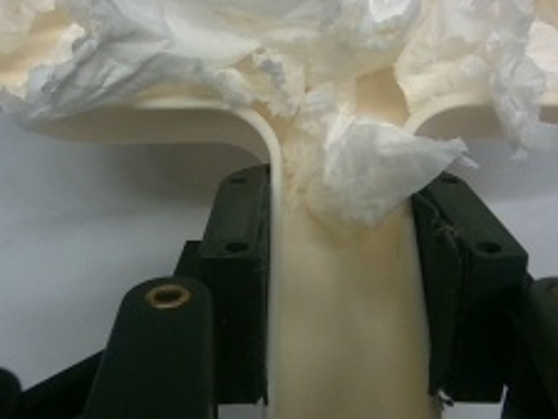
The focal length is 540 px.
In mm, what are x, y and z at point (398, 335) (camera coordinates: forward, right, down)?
(86, 19, 20)

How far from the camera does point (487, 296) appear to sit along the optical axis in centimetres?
7.3

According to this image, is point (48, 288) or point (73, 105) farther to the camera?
point (48, 288)

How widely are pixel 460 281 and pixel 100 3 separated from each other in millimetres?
85

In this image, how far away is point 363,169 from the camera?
0.091 meters

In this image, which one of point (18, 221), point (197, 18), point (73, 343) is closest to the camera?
point (197, 18)

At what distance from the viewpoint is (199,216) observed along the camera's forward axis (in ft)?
0.572

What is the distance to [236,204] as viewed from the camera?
0.289 ft

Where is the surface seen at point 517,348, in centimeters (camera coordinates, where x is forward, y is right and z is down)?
(7.2, 3.2, 1.9)

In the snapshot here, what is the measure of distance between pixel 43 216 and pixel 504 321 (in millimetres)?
149

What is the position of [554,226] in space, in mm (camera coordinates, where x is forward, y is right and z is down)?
(171, 88, 6)

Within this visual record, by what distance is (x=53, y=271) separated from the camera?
165mm

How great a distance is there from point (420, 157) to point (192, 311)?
45 mm

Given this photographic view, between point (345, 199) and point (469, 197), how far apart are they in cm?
2.1

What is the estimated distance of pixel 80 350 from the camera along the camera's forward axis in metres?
0.151

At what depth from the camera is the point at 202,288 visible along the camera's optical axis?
0.072 metres

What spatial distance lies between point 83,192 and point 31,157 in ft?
0.087

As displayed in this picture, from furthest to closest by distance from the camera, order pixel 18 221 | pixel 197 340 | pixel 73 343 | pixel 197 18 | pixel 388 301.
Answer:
1. pixel 18 221
2. pixel 73 343
3. pixel 197 18
4. pixel 388 301
5. pixel 197 340

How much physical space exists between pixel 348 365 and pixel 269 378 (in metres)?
0.014

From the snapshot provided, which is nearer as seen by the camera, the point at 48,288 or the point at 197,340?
the point at 197,340

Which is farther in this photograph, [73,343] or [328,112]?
[73,343]

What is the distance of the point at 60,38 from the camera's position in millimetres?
123

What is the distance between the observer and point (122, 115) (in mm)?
99
